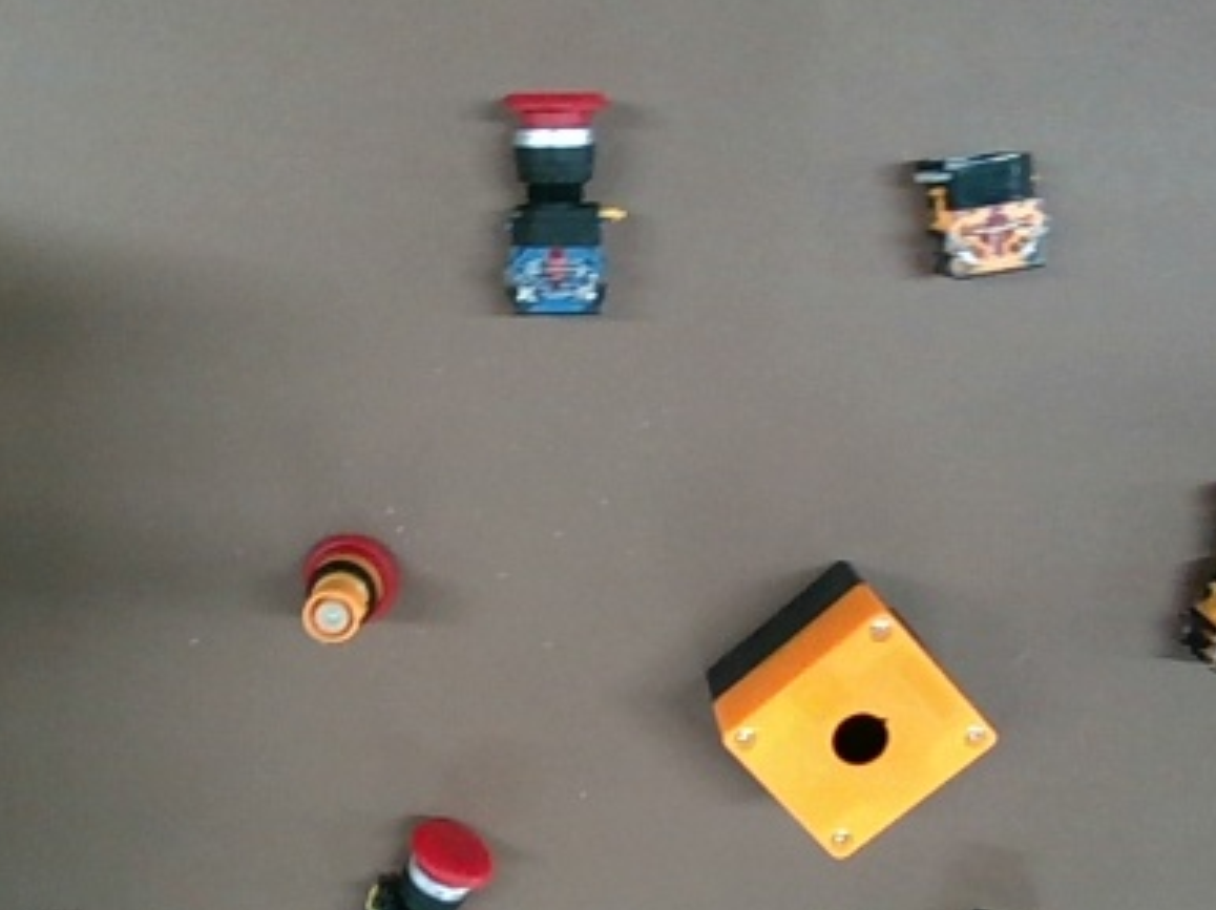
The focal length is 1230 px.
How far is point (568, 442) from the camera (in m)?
0.488
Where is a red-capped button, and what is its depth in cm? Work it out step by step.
Position in the image: (448, 851)
Edge pixels: (412, 835), (489, 873)
Size in pixels = sqrt((489 - 412)^2 + (873 - 835)^2) = 86 px
Actual size ≈ 3.6 cm
Distance from the camera = focal length * actual size / size in pixels = 1230 * 3.6 / 86 = 51.5 cm
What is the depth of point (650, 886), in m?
0.547
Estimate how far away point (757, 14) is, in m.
0.442
